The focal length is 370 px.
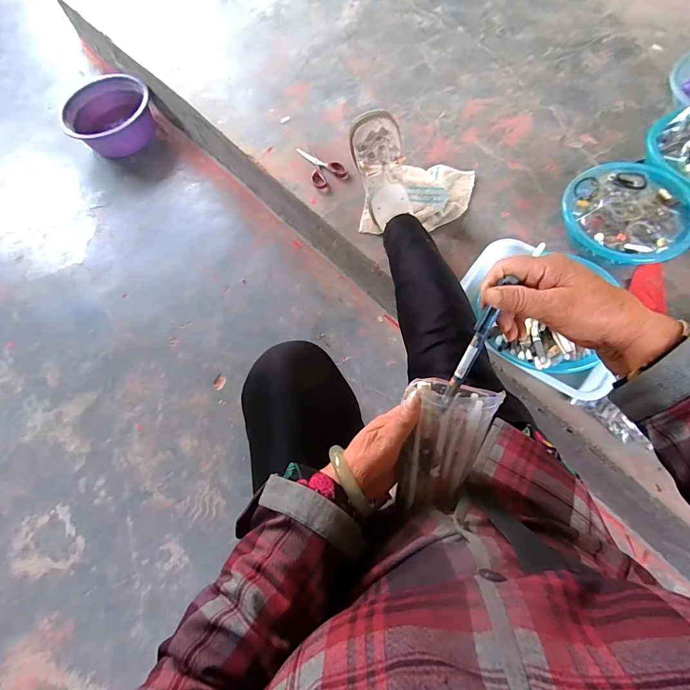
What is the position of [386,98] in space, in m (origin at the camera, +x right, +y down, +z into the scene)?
(0.110, -0.650, 0.966)

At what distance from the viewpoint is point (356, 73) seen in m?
1.003

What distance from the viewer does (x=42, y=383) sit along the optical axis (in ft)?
3.046

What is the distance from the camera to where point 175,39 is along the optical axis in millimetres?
1168

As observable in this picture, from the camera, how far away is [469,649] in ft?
0.648

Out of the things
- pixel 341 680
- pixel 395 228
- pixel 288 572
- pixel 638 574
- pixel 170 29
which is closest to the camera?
pixel 341 680

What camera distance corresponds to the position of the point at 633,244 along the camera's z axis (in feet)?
2.207

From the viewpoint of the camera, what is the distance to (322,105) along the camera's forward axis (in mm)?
978

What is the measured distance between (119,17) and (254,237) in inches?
37.41

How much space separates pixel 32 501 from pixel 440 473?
0.966 m

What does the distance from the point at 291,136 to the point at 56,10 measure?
148.3 cm

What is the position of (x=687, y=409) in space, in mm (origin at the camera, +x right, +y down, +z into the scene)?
(245, 46, 262)

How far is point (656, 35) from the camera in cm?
96.5

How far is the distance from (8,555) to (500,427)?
3.440 ft

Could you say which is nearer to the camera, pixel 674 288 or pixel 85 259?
pixel 674 288

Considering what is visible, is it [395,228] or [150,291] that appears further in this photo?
[150,291]

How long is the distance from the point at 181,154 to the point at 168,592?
1.231 metres

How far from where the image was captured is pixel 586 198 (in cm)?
69.7

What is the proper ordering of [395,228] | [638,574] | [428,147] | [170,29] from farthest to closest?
[170,29] > [428,147] > [395,228] > [638,574]

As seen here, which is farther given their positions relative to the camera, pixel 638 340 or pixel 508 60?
pixel 508 60

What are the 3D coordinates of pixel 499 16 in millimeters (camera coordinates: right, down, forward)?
(443, -945, 1052)

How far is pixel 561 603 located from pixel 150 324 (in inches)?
39.26

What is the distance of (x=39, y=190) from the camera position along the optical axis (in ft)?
3.924
